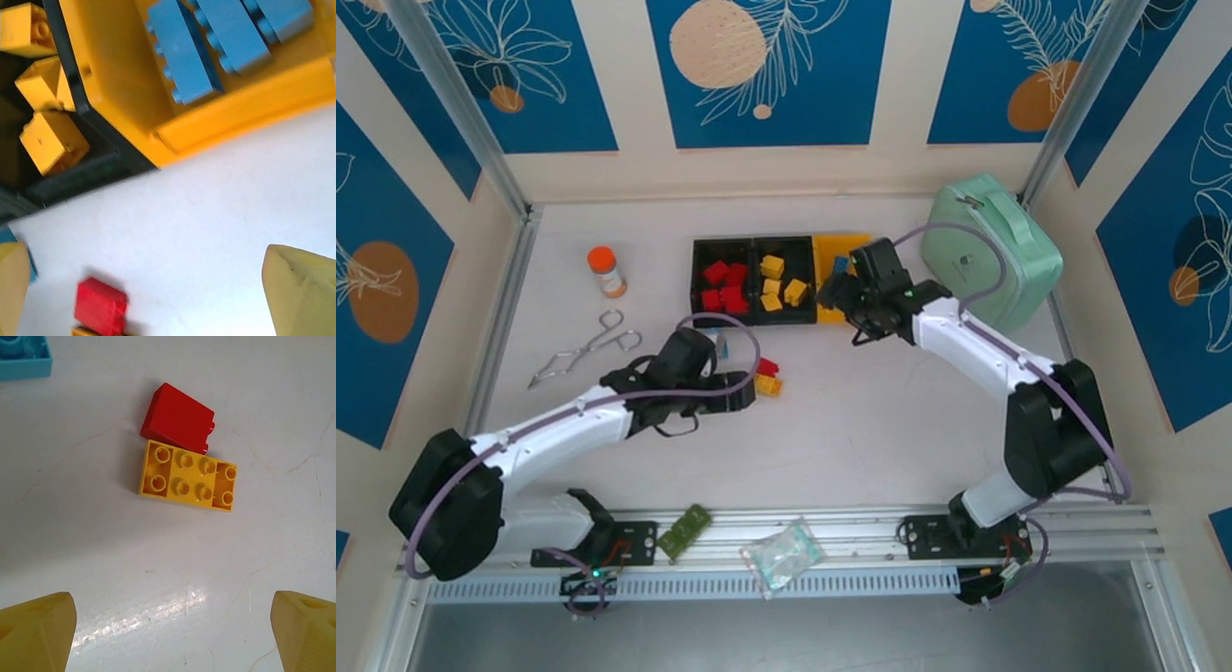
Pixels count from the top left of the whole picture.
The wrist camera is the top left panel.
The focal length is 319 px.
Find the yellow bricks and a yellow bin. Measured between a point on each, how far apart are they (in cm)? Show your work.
Yellow bricks: at (50, 142), depth ≈ 23.9 cm
Yellow bin: at (252, 109), depth ≈ 16.0 cm
Offset in the image plane ≈ 12.5 cm
Depth offset = 23.9 − 16.0 = 7.9 cm
Distance = √(offset in the image plane² + depth offset²) = √(12.5² + 7.9²) = 14.8 cm
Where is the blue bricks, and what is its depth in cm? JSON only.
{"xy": [224, 24], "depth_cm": 17.0}
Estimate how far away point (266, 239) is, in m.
0.195
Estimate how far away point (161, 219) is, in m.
0.232
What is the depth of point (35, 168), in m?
0.259
